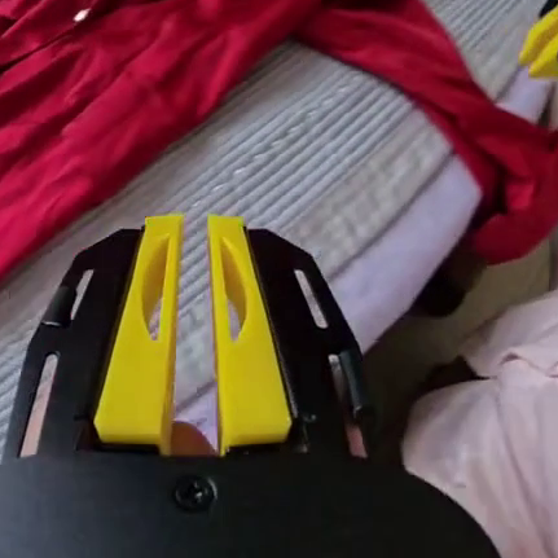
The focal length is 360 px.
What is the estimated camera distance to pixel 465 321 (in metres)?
0.73

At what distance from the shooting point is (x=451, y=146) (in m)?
0.26

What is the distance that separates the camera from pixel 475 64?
0.911ft

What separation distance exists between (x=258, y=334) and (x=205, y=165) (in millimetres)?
185

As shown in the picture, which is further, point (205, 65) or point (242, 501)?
point (205, 65)

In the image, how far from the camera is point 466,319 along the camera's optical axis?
0.73 m

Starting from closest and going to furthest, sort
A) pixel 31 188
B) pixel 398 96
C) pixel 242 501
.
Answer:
1. pixel 242 501
2. pixel 31 188
3. pixel 398 96

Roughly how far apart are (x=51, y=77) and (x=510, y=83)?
1.361 feet

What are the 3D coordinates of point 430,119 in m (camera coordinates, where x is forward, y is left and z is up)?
(0.260, -0.123, 0.117)

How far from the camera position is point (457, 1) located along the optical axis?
29.4cm

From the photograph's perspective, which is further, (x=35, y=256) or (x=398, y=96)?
(x=398, y=96)

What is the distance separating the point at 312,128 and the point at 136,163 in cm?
13.0

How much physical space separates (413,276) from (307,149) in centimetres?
11.4

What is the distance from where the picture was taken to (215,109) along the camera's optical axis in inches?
9.73

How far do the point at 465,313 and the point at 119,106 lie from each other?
0.74 m

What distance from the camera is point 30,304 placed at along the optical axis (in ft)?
0.69

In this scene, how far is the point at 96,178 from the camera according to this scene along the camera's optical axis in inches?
8.54

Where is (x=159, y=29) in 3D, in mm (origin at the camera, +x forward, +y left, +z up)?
(244, 93, 206)

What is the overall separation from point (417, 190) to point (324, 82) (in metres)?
0.11

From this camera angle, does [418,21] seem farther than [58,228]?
Yes

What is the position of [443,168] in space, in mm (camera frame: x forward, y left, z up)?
(257, -126, 76)

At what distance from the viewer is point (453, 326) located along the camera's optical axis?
2.392 feet

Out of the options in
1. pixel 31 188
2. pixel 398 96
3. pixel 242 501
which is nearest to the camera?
pixel 242 501
